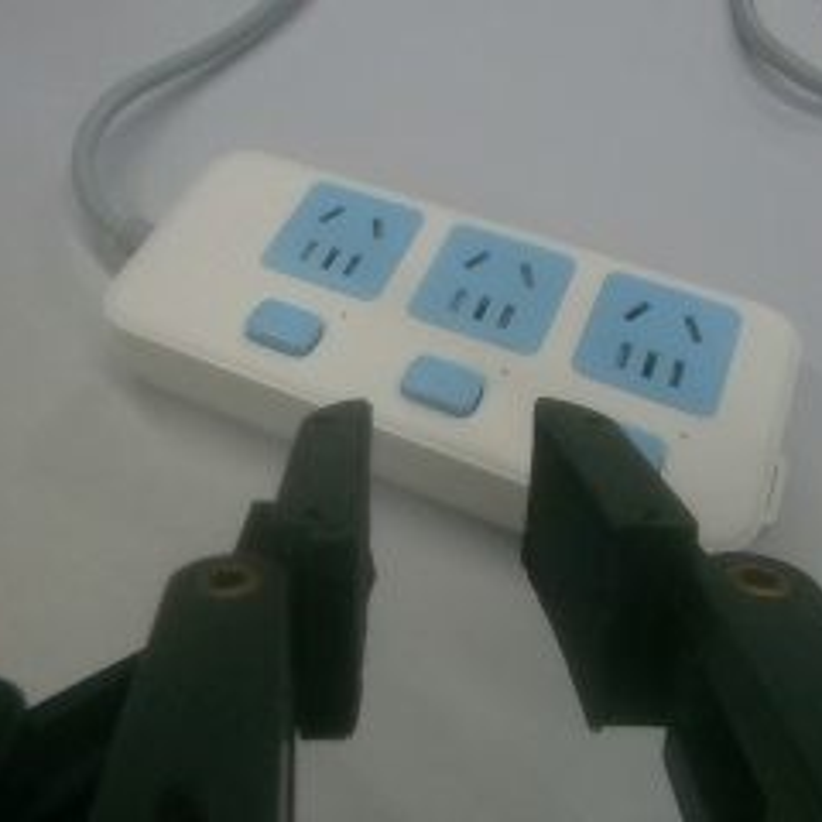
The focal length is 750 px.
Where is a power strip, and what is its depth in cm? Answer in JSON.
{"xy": [313, 292], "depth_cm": 19.0}
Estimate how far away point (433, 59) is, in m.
0.28
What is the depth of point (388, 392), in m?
0.17
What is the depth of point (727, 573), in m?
0.07
